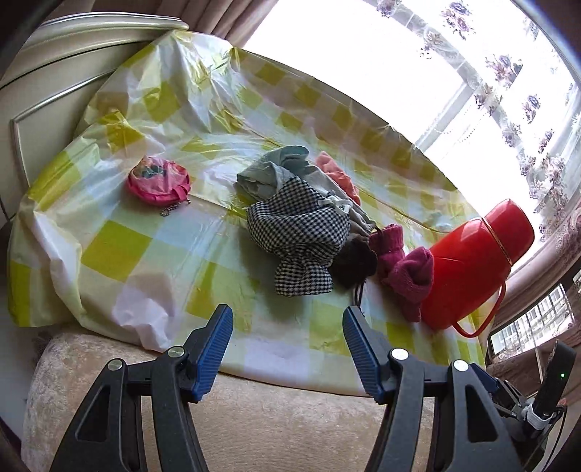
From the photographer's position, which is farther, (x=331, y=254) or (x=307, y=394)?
(x=331, y=254)

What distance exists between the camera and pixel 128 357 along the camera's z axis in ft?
0.389

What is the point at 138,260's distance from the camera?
16.3 centimetres

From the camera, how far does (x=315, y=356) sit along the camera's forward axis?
0.610 ft

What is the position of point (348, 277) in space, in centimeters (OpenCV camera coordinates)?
(7.2, 3.1, 25.0)

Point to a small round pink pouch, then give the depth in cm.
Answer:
(158, 180), 20.0 cm

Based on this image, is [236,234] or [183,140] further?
[183,140]

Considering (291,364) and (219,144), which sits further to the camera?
(219,144)

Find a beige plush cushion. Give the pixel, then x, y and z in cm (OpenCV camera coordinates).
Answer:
(272,418), at (-1.0, 12.6, 13.5)

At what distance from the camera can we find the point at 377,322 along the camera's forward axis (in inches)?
9.69

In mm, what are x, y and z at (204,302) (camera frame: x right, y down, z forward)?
(-67, 43, 172)

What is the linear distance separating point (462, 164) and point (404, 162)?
30.0cm

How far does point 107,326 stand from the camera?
0.400ft

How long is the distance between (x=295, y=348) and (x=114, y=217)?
0.214 m

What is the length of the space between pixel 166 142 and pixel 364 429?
428mm

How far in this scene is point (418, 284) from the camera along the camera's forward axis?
0.247 metres

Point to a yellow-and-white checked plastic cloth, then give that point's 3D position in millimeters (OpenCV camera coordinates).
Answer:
(120, 251), at (-147, 0, 159)

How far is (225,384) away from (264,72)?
615mm

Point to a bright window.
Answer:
(399,55)

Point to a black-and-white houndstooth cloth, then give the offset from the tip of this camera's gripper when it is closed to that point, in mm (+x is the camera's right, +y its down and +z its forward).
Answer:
(301, 232), offset (14, -50, 63)

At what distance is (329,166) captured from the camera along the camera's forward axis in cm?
34.2

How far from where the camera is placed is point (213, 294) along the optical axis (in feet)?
0.593
